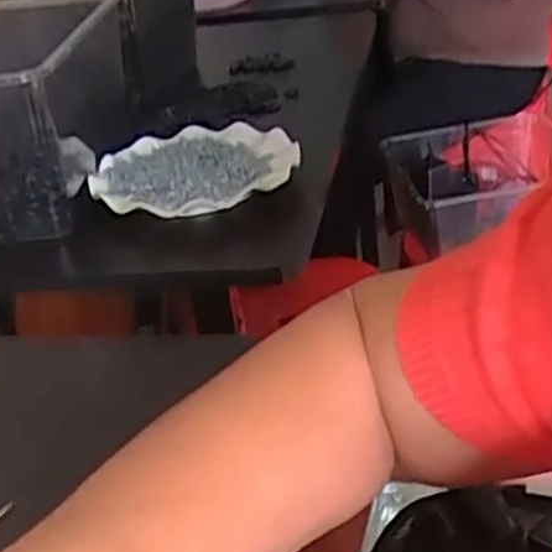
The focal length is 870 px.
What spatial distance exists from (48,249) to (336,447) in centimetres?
44.6

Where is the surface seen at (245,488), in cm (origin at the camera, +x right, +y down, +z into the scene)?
(-1.1, 7.9, 32.1)

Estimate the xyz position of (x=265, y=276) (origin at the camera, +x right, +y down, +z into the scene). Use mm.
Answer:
(-8, 1, 659)

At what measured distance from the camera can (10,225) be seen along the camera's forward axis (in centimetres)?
72.9

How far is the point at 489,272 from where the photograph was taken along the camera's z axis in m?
0.319

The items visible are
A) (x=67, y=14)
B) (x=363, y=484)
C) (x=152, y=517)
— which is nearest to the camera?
(x=152, y=517)

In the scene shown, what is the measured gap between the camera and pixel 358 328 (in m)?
0.384

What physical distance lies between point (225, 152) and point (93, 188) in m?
0.132

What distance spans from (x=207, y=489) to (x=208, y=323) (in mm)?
394

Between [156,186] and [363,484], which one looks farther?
[156,186]

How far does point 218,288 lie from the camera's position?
662 millimetres

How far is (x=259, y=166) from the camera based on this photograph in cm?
78.3

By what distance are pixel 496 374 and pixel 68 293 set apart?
437 millimetres

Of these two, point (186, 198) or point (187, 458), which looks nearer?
point (187, 458)

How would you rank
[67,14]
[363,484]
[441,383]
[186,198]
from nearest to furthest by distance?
[441,383] < [363,484] < [186,198] < [67,14]

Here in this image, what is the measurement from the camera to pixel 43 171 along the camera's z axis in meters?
0.691

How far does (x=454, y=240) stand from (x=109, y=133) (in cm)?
87.8

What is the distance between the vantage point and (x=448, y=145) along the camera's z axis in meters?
1.717

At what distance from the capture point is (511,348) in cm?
30.7

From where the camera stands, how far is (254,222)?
2.357ft

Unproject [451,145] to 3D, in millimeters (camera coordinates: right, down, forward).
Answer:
(336, -249, 1687)

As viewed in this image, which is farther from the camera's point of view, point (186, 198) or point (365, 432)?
point (186, 198)

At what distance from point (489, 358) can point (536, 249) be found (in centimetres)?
4.2
